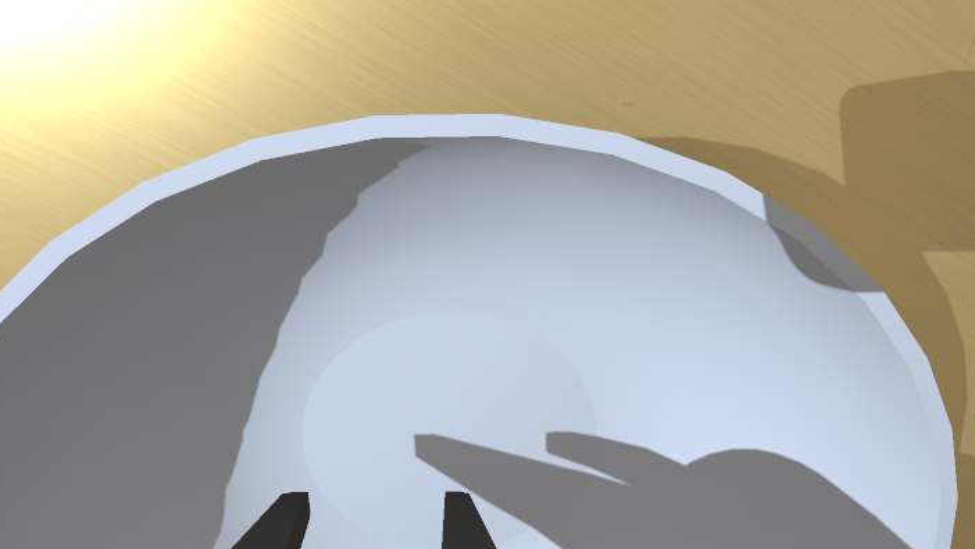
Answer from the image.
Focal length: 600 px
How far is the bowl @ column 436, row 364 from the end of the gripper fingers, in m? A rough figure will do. roughly 0.04 metres
